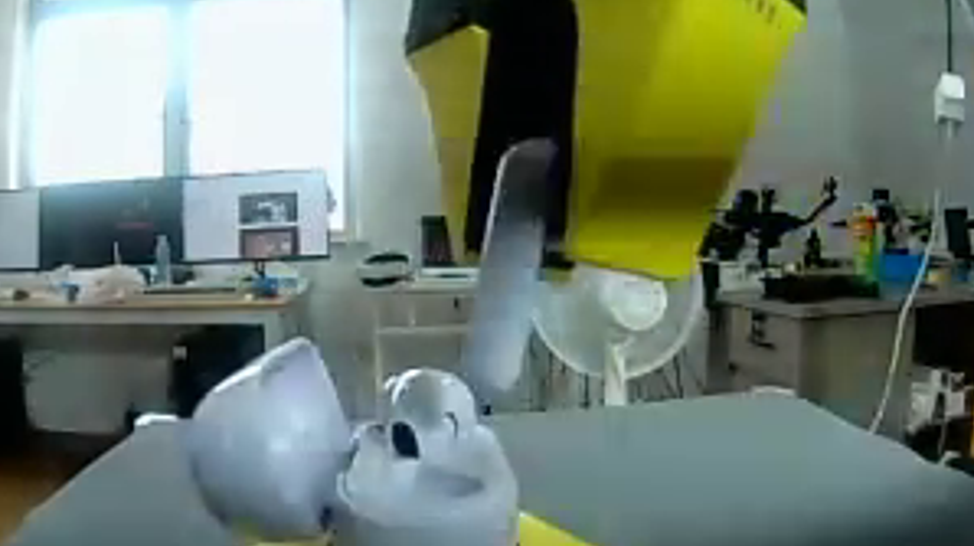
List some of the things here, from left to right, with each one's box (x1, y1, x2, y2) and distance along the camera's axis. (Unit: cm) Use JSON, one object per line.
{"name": "computer monitor", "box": [39, 177, 186, 268], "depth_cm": 252.7}
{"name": "computer monitor", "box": [183, 170, 330, 265], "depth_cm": 256.8}
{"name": "white electric fan", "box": [533, 265, 703, 405], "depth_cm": 116.3}

